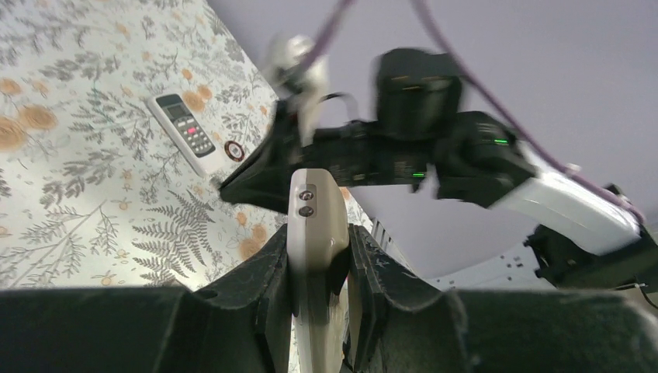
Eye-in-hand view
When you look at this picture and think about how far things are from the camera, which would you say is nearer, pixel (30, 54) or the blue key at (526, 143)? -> No blue key in view.
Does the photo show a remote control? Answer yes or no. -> Yes.
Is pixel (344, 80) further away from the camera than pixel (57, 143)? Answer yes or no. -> Yes.
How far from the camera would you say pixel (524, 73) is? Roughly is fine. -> 0.64 metres.
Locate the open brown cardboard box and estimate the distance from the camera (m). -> No open brown cardboard box visible.
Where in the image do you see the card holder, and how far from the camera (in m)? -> No card holder in this image.
